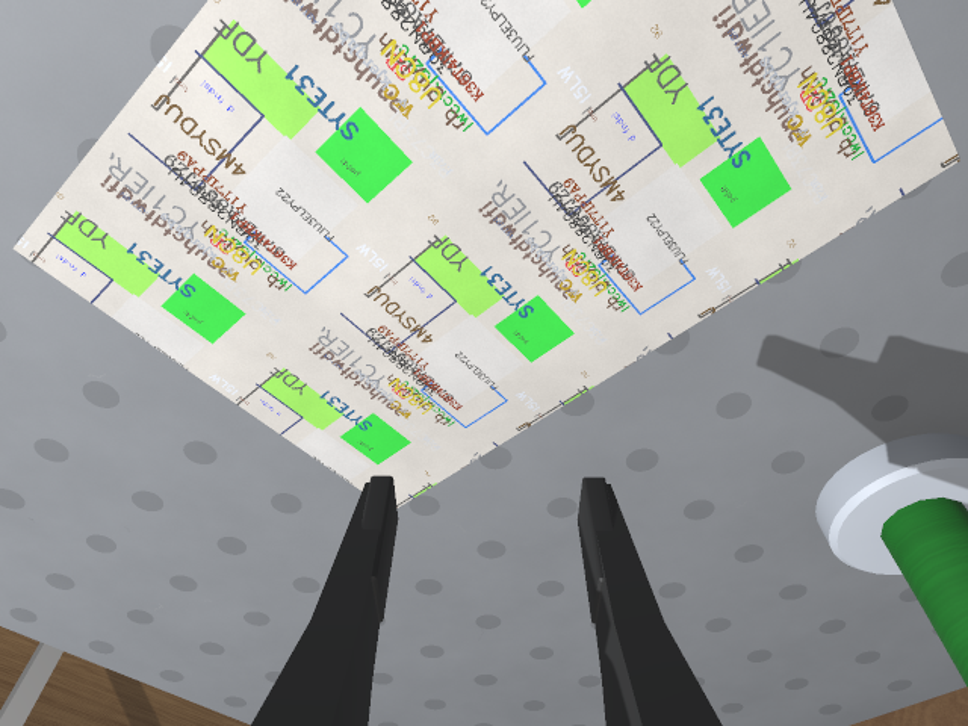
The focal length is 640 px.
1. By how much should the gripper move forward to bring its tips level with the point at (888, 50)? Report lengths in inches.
Estimated 5.3 in.
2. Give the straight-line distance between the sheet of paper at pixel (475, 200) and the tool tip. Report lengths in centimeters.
Around 13.6 cm to the sheet of paper at pixel (475, 200).
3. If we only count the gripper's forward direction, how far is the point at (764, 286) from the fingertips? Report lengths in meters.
That'd be 0.136 m.
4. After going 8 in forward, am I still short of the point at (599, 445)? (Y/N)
N
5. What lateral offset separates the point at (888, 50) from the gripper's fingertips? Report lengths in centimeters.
I'd say 13.2 cm right.
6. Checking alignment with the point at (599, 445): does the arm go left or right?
From what I can see, right.
